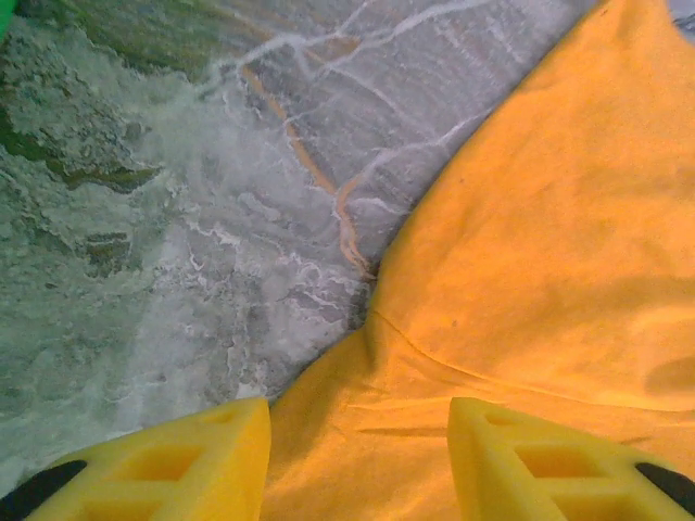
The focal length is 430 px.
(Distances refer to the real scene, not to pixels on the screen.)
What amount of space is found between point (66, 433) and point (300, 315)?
69mm

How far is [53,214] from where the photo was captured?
11.6 cm

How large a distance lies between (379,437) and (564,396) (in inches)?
2.74

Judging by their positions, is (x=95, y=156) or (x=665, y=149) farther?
(x=665, y=149)

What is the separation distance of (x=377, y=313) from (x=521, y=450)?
70mm

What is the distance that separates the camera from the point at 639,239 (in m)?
0.17

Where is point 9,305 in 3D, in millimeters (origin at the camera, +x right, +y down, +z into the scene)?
(-91, 12, 111)

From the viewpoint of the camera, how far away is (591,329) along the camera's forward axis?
6.13 inches

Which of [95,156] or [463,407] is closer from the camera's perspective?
[463,407]

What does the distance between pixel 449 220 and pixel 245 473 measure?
3.97 inches

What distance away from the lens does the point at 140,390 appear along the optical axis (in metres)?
0.12

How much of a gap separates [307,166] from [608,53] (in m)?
0.14

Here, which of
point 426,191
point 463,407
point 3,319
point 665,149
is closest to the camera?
point 463,407

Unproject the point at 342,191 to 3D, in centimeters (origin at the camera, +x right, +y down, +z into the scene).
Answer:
(-0.3, -2.2, 13.8)

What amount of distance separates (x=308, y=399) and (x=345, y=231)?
0.05 metres

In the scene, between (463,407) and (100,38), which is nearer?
(463,407)

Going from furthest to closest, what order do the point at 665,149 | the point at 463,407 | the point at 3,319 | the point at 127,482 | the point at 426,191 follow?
the point at 665,149, the point at 426,191, the point at 3,319, the point at 463,407, the point at 127,482

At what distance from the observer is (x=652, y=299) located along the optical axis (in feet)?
0.54

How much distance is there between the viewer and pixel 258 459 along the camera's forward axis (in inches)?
3.17

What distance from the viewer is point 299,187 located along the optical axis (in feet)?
0.44

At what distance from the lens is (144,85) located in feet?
0.41

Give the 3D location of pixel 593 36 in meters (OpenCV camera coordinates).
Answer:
(0.097, -0.091, 0.170)

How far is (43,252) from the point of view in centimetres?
11.5
